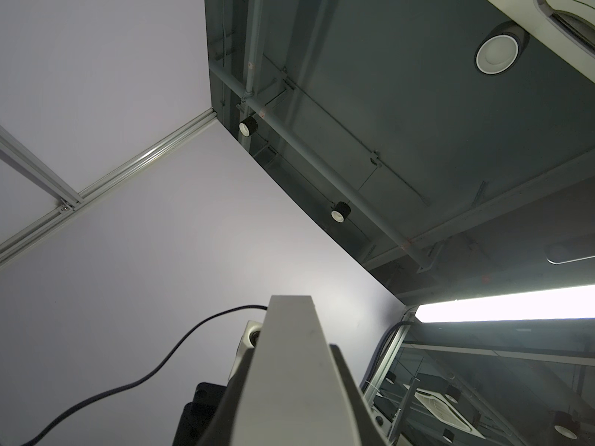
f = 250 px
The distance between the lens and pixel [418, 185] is 286.2 cm.
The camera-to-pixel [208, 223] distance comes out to 85.9 cm.
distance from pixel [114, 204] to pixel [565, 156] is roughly 270.6 cm
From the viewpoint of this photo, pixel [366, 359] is 86.4 cm away.
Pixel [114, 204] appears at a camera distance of 78.2 cm.
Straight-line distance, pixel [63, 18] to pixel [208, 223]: 56.3 cm.
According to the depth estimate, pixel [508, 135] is 199.6 cm from the camera.
